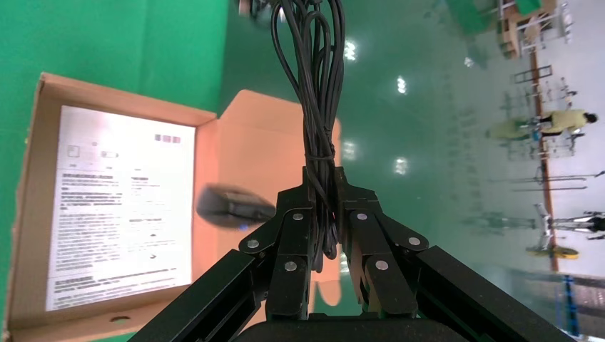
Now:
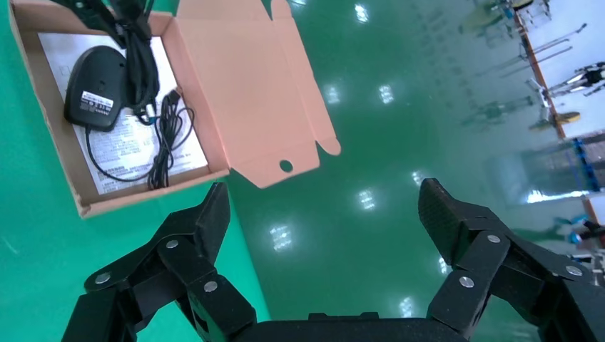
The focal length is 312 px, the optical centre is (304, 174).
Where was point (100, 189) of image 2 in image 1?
[50, 304]
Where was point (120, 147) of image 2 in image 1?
[98, 252]
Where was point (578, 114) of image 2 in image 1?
[577, 253]
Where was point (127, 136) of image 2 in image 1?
[111, 238]
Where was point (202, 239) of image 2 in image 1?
on the gripper
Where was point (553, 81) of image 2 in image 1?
[561, 213]
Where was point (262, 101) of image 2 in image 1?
hidden
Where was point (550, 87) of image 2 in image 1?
[556, 218]
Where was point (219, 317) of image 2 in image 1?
on the gripper
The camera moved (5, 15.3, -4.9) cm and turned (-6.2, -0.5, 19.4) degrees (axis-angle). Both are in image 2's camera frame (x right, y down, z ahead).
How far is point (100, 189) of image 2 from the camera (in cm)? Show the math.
In image 1: (50, 304)
Lens distortion: small
Corrected for the turn = (50, 304) rotated by (6.2, 0.5, -19.4) degrees = (116, 337)
Disparity in y = 337 - 189 = 148 px
Pixels from centre = 337 - 174 = 163 px
Depth = (focal length * move down - pixels from centre * move ahead) / disparity = (312 * 15.3 - 163 * (-4.9)) / 148 = (4773.6 - (-798.7)) / 148 = 5572.3 / 148 = 37.7 cm
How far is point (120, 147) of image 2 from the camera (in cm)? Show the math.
In image 1: (98, 252)
Lens distortion: small
Corrected for the turn = (98, 252) rotated by (6.2, 0.5, -19.4) degrees = (139, 278)
Disparity in y = 278 - 147 = 131 px
Pixels from centre = 278 - 174 = 104 px
Depth = (focal length * move down - pixels from centre * move ahead) / disparity = (312 * 15.3 - 104 * (-4.9)) / 131 = (4773.6 - (-509.6)) / 131 = 5283.2 / 131 = 40.3 cm
